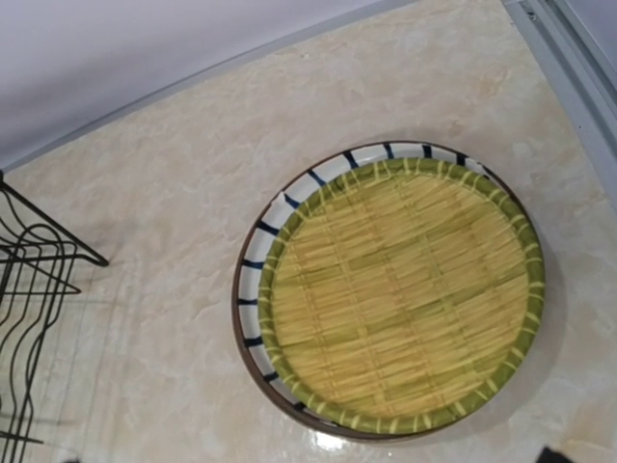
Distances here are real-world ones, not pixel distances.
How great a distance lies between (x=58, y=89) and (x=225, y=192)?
28.8cm

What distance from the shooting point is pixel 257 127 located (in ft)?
1.49

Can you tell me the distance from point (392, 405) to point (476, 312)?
0.07 m

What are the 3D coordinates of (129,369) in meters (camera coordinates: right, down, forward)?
(-0.144, 0.114, 0.386)

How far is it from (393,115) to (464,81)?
0.07 m

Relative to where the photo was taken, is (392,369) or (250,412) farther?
(250,412)

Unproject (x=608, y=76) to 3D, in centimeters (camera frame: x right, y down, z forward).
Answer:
(25.6, -13.1, 36.4)

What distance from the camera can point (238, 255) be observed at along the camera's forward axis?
397 millimetres

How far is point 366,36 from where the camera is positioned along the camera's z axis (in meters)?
0.46

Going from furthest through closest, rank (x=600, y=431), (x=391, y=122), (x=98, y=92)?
(x=98, y=92), (x=391, y=122), (x=600, y=431)

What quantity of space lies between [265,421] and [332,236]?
13.5 cm

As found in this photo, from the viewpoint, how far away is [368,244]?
323 mm

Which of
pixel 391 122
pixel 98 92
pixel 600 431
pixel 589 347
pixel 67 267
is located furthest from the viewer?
pixel 98 92

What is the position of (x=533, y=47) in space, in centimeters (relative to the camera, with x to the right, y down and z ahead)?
(19.7, -15.8, 38.5)

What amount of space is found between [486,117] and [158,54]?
0.36 m

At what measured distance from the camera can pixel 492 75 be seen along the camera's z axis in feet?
1.26

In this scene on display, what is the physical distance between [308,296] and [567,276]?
16.9cm

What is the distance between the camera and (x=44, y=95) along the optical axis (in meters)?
0.55

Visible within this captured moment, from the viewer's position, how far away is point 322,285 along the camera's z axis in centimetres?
31.9

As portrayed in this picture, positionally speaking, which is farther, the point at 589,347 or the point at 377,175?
the point at 377,175

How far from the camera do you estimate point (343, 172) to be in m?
0.37

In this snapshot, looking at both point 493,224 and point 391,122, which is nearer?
point 493,224

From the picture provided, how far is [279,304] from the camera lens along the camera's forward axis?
1.043 feet
